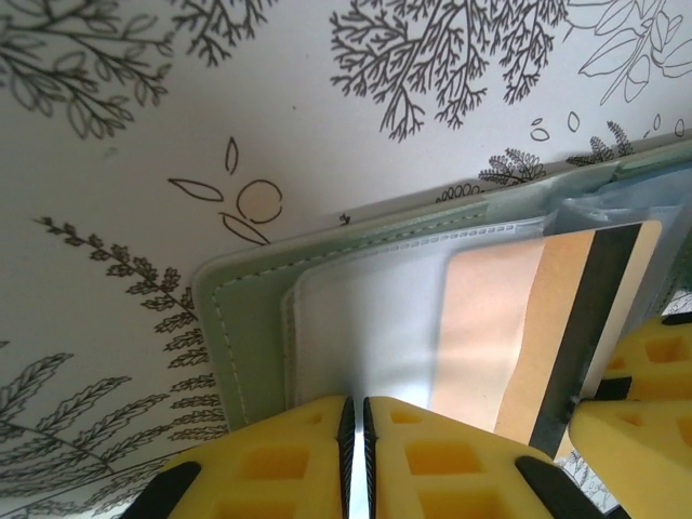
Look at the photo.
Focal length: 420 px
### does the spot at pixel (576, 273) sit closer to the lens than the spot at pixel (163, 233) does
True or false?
False

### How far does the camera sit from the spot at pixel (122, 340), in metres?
0.065

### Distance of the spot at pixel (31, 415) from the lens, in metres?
0.064

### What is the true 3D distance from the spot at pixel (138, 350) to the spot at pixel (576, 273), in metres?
0.090

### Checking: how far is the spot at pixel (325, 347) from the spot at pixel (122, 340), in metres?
0.037

